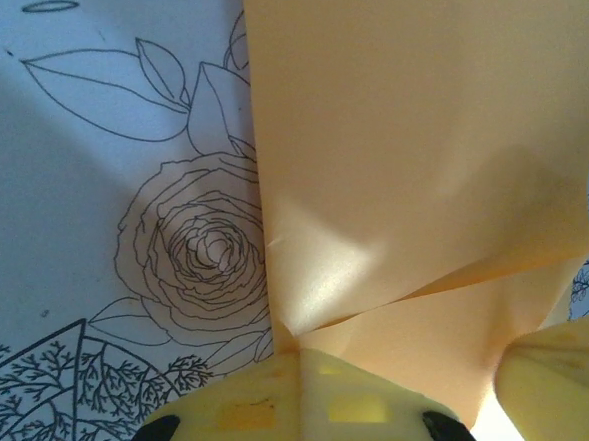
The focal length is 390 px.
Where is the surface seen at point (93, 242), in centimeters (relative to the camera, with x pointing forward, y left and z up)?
(7.1, 3.7, -0.4)

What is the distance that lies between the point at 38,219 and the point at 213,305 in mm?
36

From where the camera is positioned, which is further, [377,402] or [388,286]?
[388,286]

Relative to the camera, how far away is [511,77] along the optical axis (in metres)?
0.094

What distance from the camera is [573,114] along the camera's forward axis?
104 millimetres

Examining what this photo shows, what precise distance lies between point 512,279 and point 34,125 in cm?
11.9

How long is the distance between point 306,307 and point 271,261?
0.046ft

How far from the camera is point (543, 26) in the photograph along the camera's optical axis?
9.4 cm

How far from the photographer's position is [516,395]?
0.093m

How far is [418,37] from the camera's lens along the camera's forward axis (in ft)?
0.273

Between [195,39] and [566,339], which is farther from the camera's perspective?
[566,339]

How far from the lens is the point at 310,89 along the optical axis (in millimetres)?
78

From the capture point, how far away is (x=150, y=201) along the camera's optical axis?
7.3 centimetres

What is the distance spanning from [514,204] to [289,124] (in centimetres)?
6.7

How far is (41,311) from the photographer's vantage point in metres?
0.071

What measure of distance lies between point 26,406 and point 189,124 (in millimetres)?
63

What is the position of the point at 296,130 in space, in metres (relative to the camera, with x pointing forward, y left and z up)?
(0.079, 0.000, 0.018)

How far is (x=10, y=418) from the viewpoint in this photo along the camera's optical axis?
0.074 meters

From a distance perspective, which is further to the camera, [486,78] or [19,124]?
[486,78]

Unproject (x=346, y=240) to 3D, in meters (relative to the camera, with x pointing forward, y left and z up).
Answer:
(0.088, -0.012, -0.005)

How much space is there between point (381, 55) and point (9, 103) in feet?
0.224
